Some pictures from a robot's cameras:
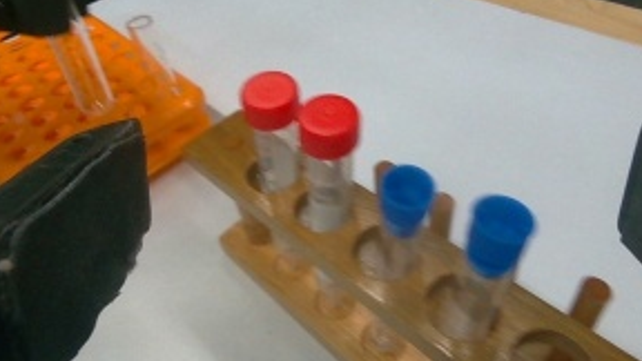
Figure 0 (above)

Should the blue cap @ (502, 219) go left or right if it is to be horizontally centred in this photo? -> left
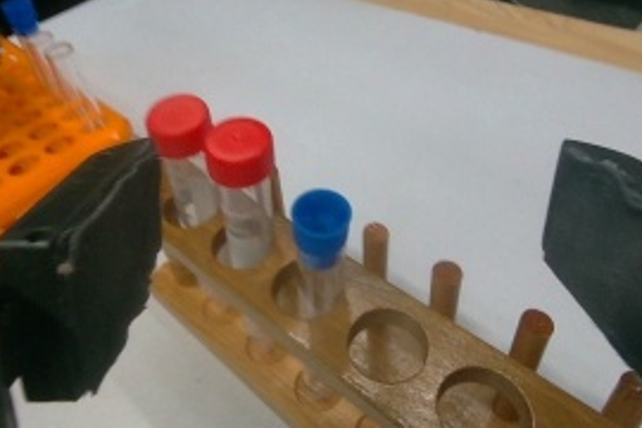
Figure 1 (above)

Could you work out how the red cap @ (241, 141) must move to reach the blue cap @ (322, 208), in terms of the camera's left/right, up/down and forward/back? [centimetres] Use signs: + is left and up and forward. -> [-2.3, -1.8, -1.0]
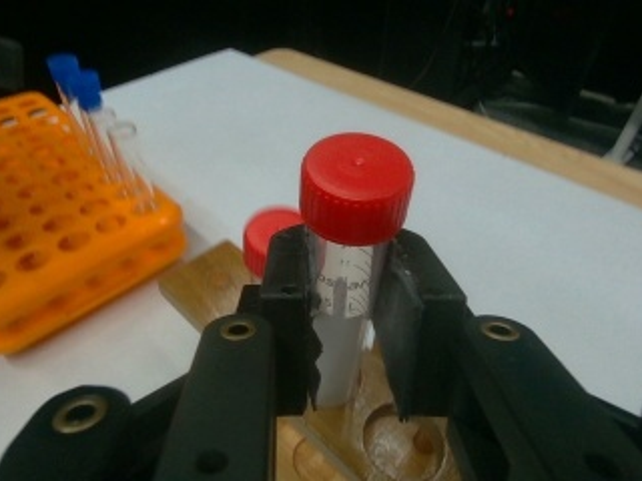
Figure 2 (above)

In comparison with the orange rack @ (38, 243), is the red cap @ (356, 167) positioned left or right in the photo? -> right
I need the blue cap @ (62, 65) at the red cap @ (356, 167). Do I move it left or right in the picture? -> right
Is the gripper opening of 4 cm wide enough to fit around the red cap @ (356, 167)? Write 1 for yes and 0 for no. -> 1
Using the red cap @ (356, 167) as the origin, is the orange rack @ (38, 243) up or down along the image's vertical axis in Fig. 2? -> down
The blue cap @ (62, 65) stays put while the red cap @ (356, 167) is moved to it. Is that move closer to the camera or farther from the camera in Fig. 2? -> farther
